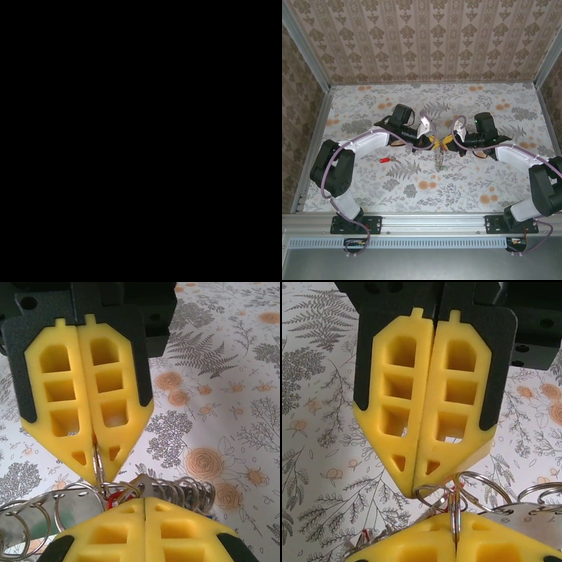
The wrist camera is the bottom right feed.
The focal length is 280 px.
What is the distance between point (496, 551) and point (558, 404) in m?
0.322

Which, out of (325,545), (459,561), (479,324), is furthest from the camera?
(325,545)

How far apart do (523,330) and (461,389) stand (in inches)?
2.00

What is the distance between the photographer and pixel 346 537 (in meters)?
0.228

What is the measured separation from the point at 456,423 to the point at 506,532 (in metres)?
0.040

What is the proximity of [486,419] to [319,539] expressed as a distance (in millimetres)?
193

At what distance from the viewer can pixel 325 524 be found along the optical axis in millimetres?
234

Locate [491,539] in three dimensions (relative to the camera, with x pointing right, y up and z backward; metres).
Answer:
(0.018, -0.030, -0.070)

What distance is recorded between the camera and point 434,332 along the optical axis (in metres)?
0.097

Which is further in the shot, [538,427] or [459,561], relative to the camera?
[538,427]

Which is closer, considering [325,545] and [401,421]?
[401,421]

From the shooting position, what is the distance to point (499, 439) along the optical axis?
0.302 m

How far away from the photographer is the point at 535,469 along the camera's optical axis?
0.920 feet

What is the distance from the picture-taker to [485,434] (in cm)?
9.1

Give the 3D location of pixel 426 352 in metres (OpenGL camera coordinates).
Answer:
(0.002, 0.023, -0.094)

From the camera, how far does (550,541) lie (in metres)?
0.116

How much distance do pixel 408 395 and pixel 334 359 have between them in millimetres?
284

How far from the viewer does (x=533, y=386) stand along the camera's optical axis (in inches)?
14.23

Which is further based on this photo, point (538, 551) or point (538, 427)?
point (538, 427)

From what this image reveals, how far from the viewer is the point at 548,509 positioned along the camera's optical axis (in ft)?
0.337

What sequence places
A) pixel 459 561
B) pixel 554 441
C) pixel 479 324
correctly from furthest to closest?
1. pixel 554 441
2. pixel 479 324
3. pixel 459 561

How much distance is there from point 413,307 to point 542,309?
0.170 feet

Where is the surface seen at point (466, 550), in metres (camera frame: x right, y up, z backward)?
(0.011, -0.031, -0.066)
